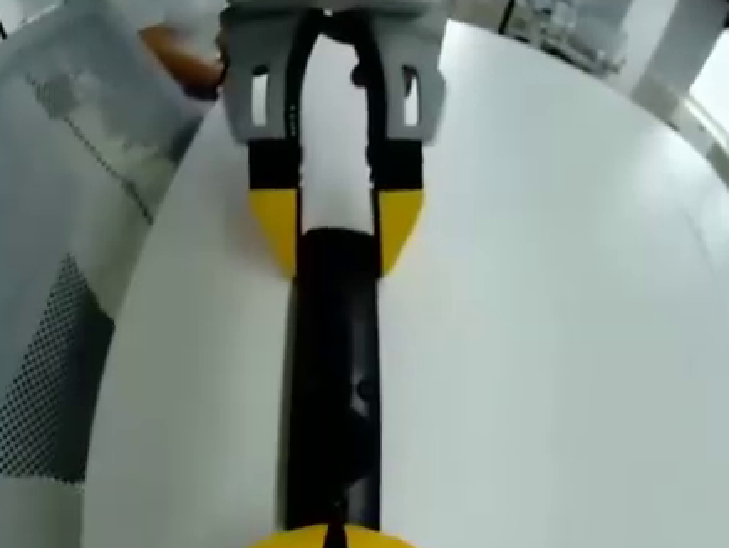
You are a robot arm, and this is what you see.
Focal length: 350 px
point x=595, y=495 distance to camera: 13.6 cm.
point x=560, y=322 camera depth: 19.0 cm.
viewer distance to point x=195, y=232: 18.8 cm.
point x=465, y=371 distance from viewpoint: 16.4 cm.
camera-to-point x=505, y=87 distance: 37.2 cm.
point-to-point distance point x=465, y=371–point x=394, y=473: 6.0 cm.
